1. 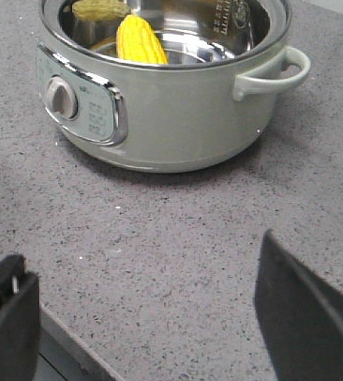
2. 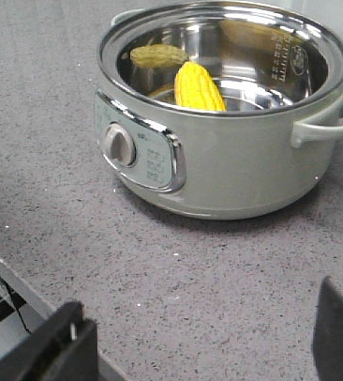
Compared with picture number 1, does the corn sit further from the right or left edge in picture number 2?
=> left
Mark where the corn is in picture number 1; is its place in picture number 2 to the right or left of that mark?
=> right
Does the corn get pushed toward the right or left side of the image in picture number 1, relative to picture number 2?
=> left
